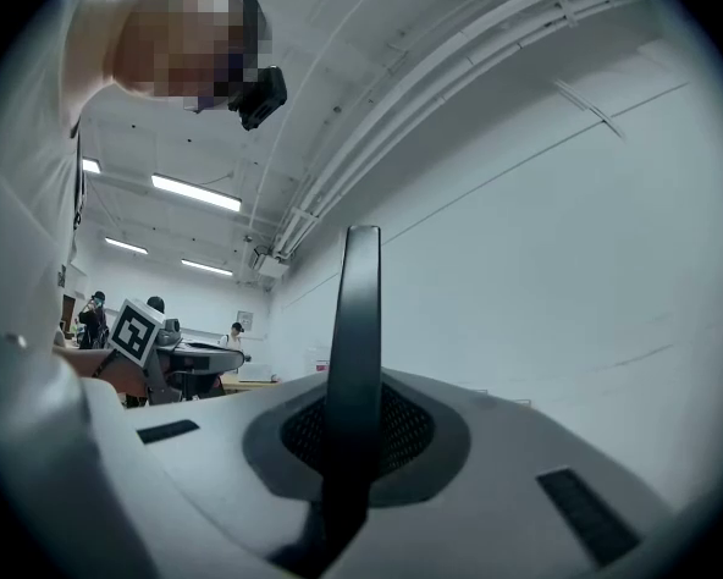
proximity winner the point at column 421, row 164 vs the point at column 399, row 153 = The point at column 421, row 164.
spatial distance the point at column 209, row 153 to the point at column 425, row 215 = 3.13 m.
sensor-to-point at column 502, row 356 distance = 0.72 m.
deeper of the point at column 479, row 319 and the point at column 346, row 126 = The point at column 346, row 126.
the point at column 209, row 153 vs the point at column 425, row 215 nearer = The point at column 425, row 215.
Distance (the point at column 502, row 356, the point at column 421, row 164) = 1.56 m.
